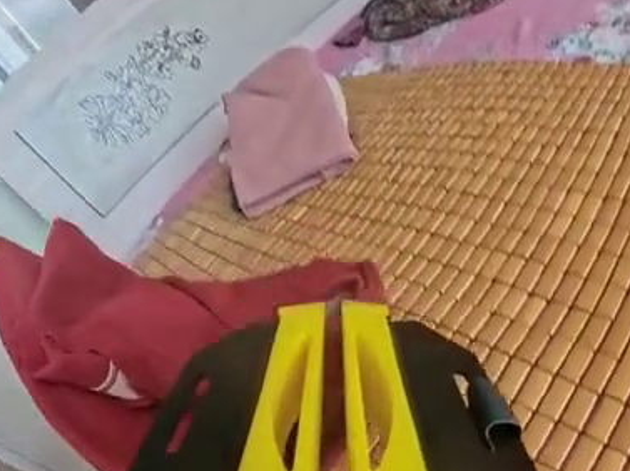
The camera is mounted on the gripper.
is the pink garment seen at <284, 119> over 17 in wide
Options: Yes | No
No
